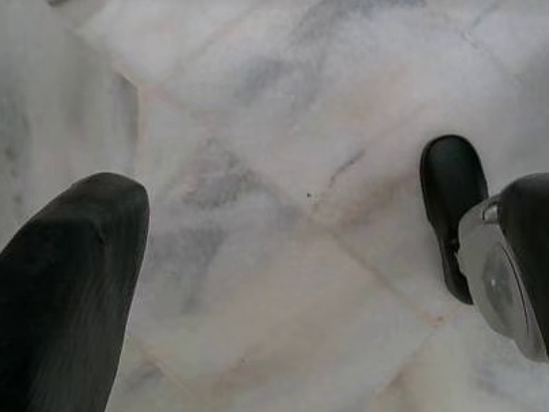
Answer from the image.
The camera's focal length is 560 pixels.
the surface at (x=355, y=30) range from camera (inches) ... 24.5
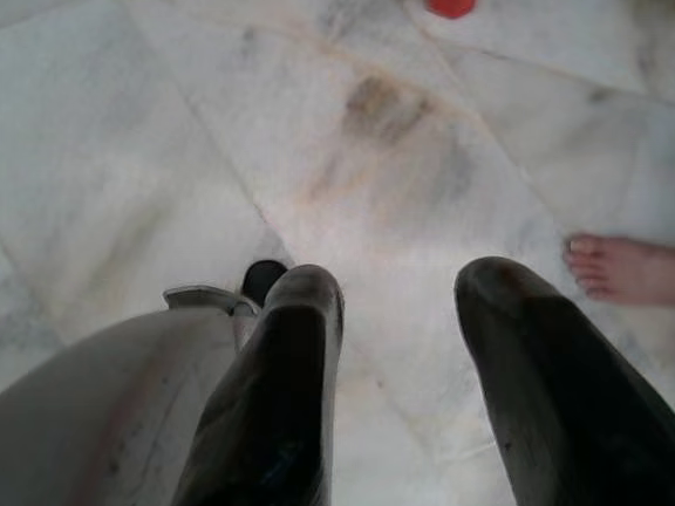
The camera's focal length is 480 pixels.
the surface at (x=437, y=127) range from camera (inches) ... 24.7
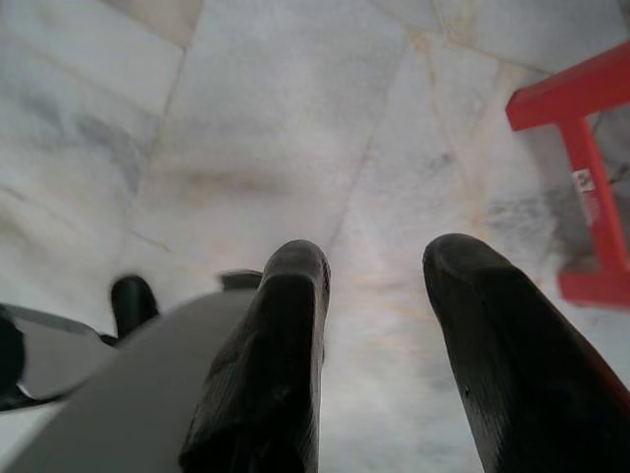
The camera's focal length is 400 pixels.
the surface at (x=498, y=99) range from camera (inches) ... 23.7
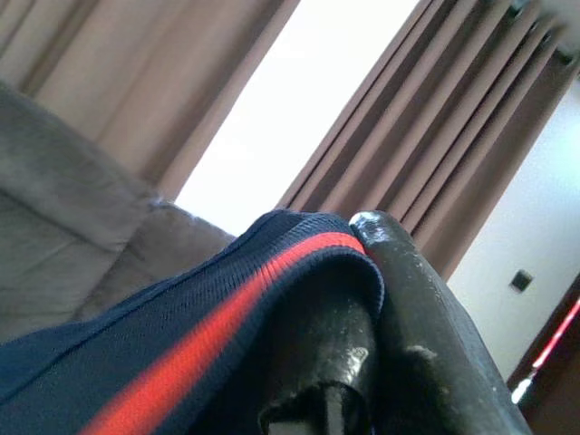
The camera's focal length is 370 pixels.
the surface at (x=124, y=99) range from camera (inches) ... 37.4
